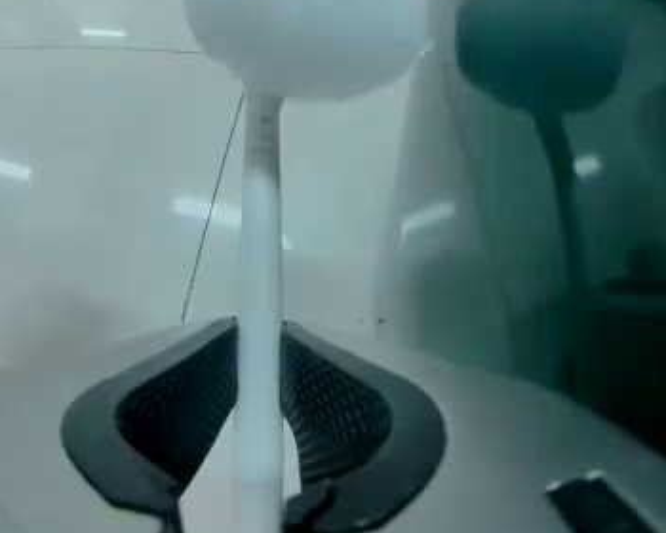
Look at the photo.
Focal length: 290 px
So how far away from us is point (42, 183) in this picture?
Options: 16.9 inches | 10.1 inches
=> 10.1 inches
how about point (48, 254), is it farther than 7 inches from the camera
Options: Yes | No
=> Yes
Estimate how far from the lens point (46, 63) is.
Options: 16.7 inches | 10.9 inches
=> 10.9 inches
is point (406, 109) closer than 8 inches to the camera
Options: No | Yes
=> No
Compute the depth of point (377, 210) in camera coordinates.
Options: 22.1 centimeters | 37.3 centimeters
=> 37.3 centimeters
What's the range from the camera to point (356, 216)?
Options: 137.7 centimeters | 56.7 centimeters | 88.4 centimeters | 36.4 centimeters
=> 36.4 centimeters
